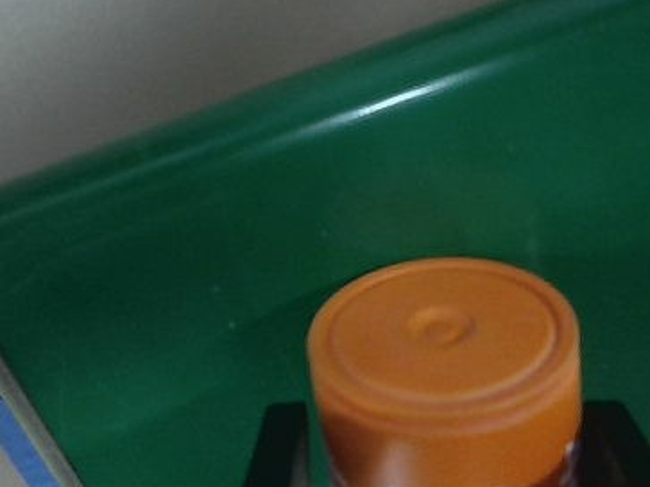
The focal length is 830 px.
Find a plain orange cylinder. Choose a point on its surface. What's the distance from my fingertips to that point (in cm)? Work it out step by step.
Where the fingertips would meet: pixel (441, 447), depth ≈ 16.0 cm
Plain orange cylinder: pixel (441, 360), depth ≈ 13.6 cm
Ahead = object depth - fingertip depth = 13.6 - 16.0 = -2.4 cm
Right of the fingertips ≈ -0.2 cm
Down from the fingertips ≈ -2.3 cm
Total distance = √(ahead² + right² + down²) = √((-2.4)² + (-0.2)² + (-2.3)²) = 3.3 cm
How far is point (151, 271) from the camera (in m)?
0.164
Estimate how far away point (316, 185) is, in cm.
15.8
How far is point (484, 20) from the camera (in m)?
0.151
